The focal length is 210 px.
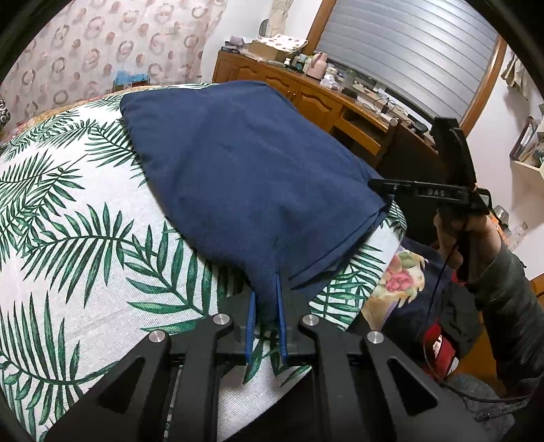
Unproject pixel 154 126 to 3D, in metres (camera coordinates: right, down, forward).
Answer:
(-0.114, -0.103, 0.171)

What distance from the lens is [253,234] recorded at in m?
0.124

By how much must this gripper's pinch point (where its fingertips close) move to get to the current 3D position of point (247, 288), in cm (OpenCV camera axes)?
(-1.0, -0.4, -2.7)

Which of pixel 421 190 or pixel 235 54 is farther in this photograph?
pixel 235 54

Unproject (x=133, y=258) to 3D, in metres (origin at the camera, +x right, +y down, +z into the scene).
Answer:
(-0.083, 0.018, 0.110)

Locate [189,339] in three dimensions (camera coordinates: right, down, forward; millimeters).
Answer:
(-30, 43, 70)

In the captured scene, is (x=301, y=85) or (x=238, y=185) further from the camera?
(x=301, y=85)

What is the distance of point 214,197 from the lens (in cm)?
13.6

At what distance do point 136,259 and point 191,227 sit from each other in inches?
1.65

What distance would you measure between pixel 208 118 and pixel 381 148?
0.712 meters

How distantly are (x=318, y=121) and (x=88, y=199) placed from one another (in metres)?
1.315

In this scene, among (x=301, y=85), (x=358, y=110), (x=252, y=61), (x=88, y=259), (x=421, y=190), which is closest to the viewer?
(x=88, y=259)

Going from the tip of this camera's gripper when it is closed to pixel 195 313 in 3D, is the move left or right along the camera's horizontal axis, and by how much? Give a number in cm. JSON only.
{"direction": "left", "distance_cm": 3.9}

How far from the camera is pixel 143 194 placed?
0.466ft

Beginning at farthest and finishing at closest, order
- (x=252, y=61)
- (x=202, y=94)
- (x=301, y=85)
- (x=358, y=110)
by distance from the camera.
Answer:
(x=252, y=61) > (x=301, y=85) > (x=358, y=110) > (x=202, y=94)

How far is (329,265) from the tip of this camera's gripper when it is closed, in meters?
0.045

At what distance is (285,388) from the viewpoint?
0.293 feet

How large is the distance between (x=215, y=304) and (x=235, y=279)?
0.021 m

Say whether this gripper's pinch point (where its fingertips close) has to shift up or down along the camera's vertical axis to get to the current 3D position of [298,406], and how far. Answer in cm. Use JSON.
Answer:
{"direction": "down", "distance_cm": 6.0}

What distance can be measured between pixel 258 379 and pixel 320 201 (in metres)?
0.129

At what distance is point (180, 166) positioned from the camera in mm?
147

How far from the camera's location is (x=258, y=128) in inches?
7.79

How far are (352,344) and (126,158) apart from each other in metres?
0.220

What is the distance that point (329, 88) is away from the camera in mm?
1127

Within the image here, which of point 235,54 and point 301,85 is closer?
point 301,85

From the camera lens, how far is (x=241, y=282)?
12.7cm

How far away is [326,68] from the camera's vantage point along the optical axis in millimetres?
1205
